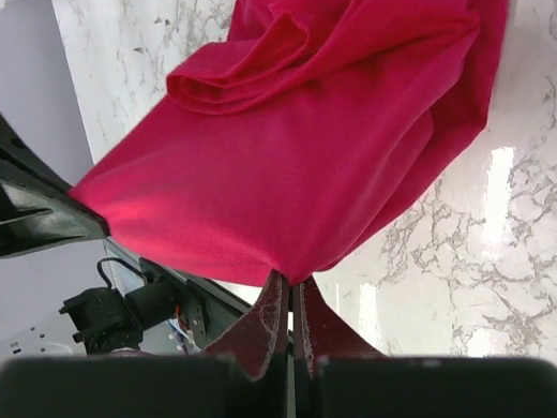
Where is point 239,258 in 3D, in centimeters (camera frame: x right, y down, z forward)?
(-1.6, 2.0, 16.9)

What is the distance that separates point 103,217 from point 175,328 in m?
0.49

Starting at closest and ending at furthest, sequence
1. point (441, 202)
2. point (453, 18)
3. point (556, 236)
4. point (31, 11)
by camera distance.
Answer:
point (453, 18) < point (556, 236) < point (441, 202) < point (31, 11)

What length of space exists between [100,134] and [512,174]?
64.6 cm

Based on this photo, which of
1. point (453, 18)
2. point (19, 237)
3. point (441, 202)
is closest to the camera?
point (453, 18)

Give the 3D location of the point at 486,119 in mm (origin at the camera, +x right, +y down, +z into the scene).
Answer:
(109, -47, 215)

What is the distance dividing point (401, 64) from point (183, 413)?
7.56 inches

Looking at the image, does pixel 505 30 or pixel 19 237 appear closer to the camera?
pixel 505 30

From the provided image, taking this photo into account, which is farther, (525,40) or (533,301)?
(533,301)

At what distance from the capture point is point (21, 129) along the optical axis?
74.6 cm

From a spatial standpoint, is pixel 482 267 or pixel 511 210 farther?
pixel 482 267

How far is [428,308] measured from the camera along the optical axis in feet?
0.95

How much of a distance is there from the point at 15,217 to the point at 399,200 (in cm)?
23.7

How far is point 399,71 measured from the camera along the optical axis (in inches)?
7.48

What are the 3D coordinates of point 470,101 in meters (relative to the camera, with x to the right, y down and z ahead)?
(0.100, -0.056, 0.214)

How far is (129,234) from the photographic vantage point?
240 mm

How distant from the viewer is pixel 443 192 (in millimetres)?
253

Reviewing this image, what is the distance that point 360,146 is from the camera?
0.17 m

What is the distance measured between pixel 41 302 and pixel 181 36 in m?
0.66

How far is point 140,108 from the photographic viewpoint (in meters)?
0.55

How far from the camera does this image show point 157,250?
0.22 metres

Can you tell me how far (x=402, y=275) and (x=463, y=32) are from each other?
16.9cm

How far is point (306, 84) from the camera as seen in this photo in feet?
0.69
